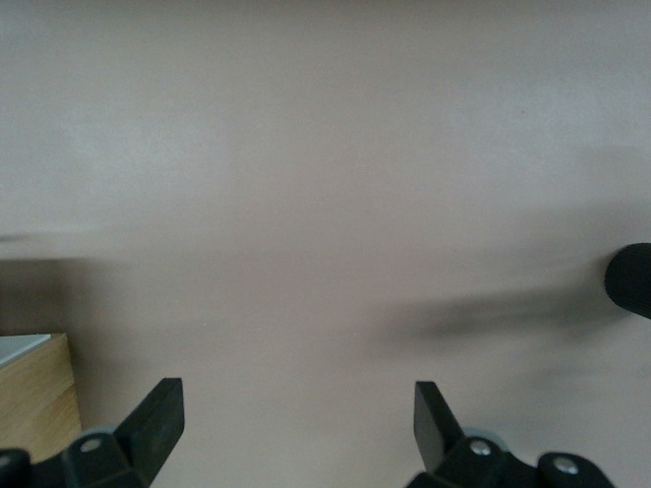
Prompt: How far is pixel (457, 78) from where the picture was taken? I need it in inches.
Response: 19.6

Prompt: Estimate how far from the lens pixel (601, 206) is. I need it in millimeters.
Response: 524

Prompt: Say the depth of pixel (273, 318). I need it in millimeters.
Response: 545

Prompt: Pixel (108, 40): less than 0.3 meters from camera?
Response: no

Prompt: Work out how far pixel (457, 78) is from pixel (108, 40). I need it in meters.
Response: 0.442

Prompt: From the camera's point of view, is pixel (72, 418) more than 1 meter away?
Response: no

